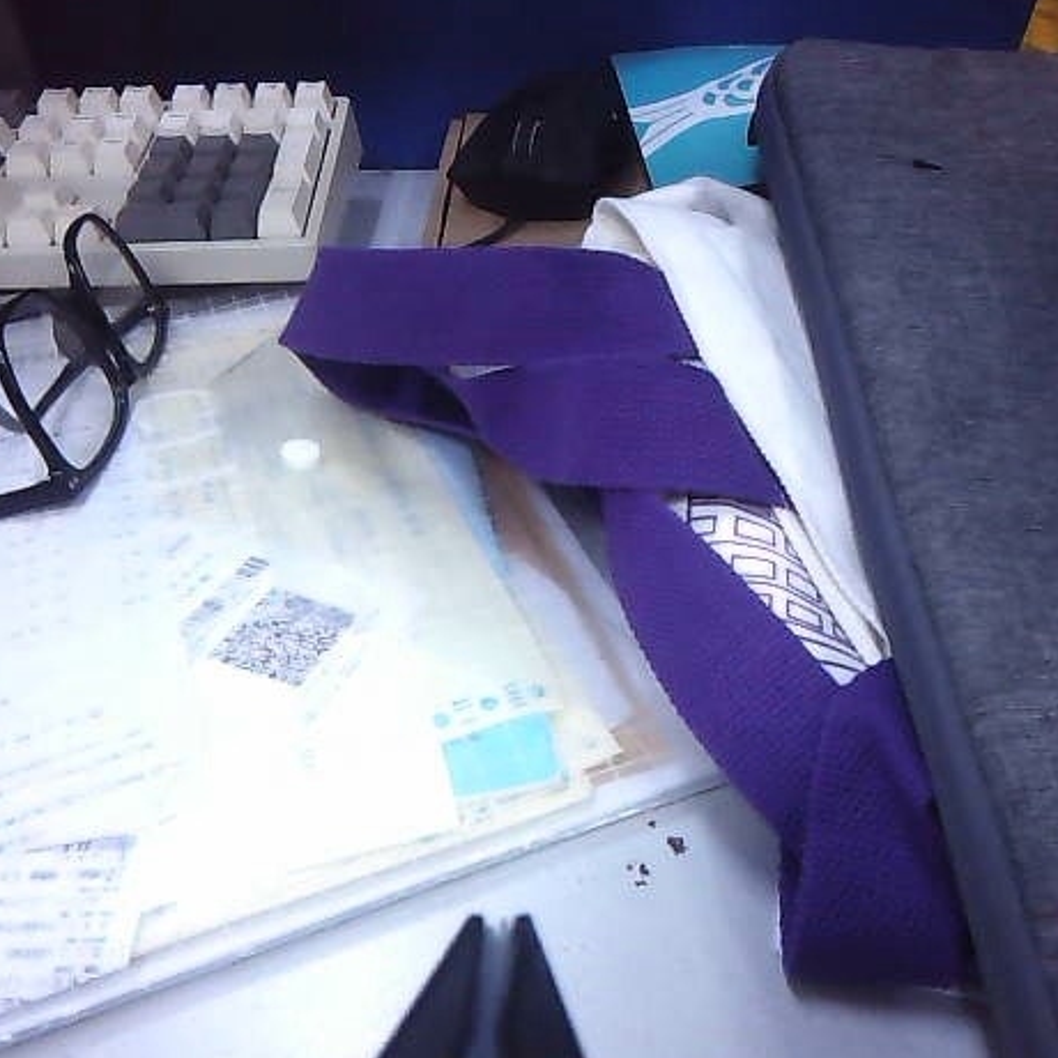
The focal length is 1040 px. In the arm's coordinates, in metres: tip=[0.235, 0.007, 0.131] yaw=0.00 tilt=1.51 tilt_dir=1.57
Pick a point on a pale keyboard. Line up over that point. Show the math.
Pale keyboard: pixel (221, 175)
Spot straight below the gripper: below the image
Offset right in the image ≈ -0.163 m
Offset up in the image ≈ 0.404 m
Image right, in the arm's axes = (cos(yaw), sin(yaw)) = (cos(0.00), sin(0.00)) = (1.000, 0.000)
Image up, in the arm's axes = (-sin(yaw), cos(yaw)) = (0.000, 1.000)
Move = offset right × image right + offset up × image up = -0.163 × (1.000, 0.000) + 0.404 × (0.000, 1.000) = (-0.163, 0.404) m
Goal = tip + move = (0.235, 0.007) + (-0.163, 0.404) = (0.072, 0.411) m
Distance to move = √((-0.163)² + 0.404²) = 0.436 m
Lined up before moving (within 0.02 m)? 0.436 ≥ 0.02, so no
